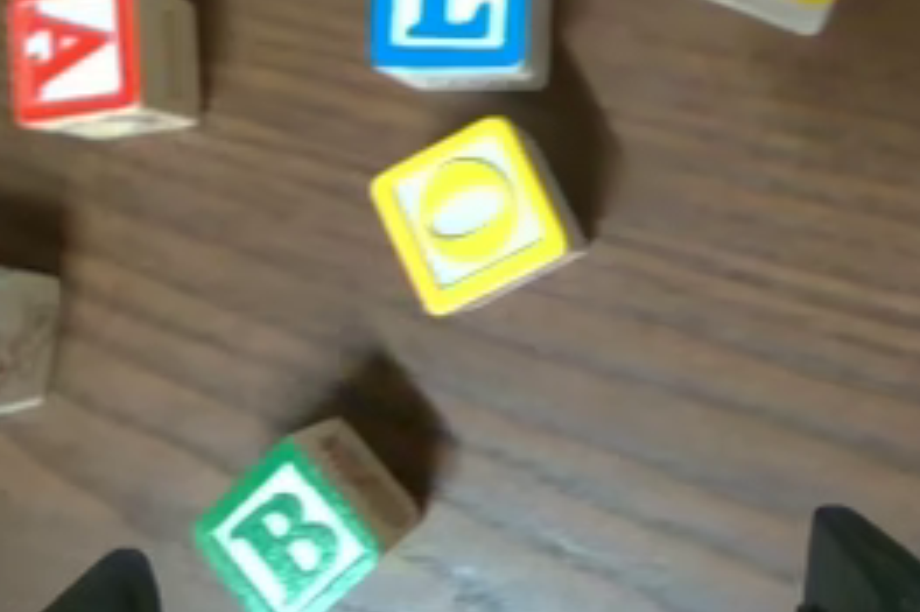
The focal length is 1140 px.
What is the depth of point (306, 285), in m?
0.255
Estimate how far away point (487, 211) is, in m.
0.215
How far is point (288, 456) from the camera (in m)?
0.223
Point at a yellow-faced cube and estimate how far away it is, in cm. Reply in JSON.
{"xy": [480, 225], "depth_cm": 21.5}
